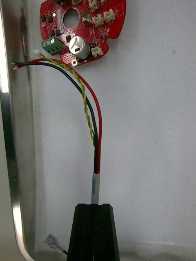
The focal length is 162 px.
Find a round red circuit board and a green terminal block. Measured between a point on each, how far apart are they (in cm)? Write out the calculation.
Round red circuit board: pixel (82, 28), depth ≈ 15.4 cm
Green terminal block: pixel (52, 45), depth ≈ 15.4 cm
Offset in the image plane ≈ 3.3 cm
Depth offset = 15.4 - 15.4 = 0.0 cm
Distance = √(offset in the image plane² + depth offset²) = √(3.3² + 0.0²) = 3.3 cm
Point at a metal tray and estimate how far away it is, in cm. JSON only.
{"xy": [11, 163], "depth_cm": 16.1}
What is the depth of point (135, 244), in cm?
17.4
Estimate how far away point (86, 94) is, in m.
0.168
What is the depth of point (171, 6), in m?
0.148
